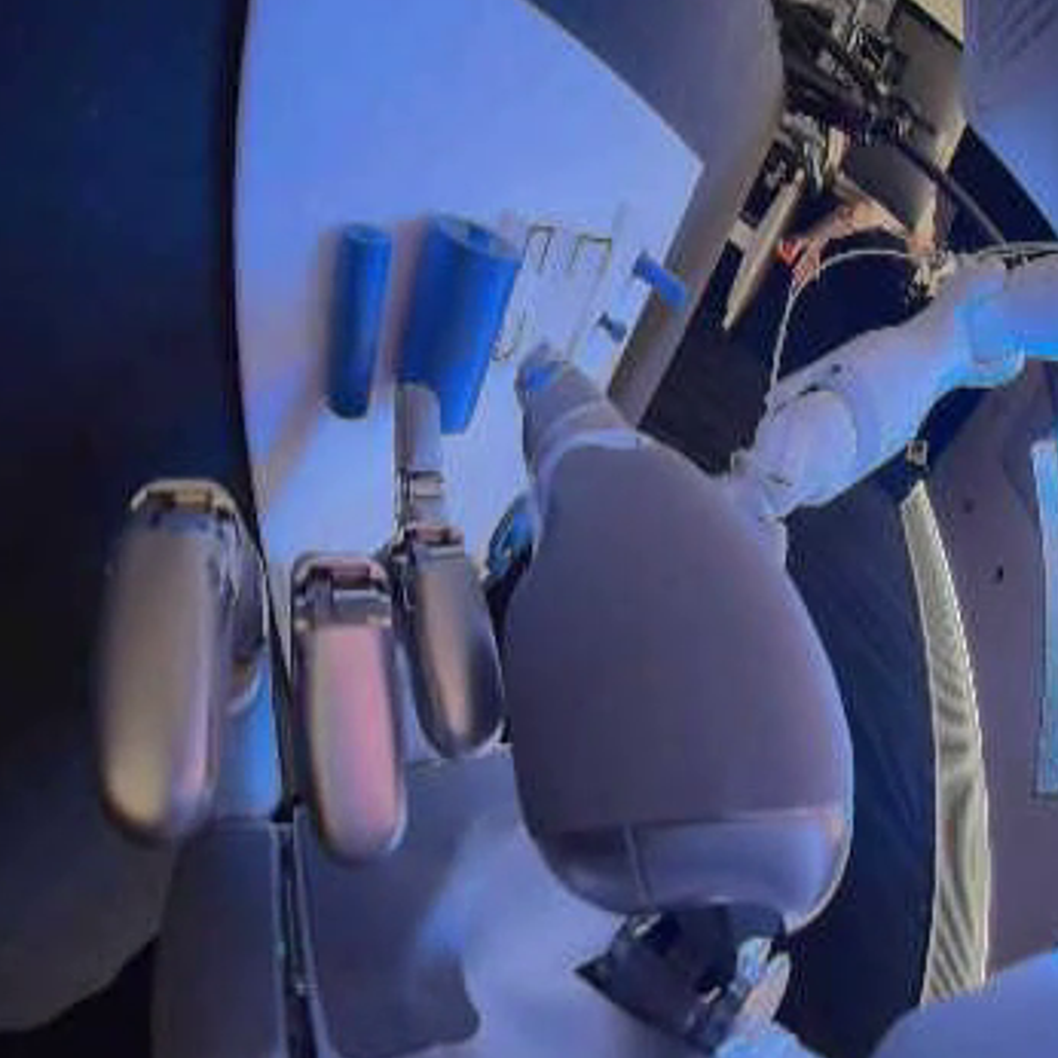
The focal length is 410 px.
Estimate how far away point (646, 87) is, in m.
0.177
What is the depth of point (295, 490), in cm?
14.8
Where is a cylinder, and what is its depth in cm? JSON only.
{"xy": [466, 270], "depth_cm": 12.4}
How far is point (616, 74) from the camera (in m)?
0.153
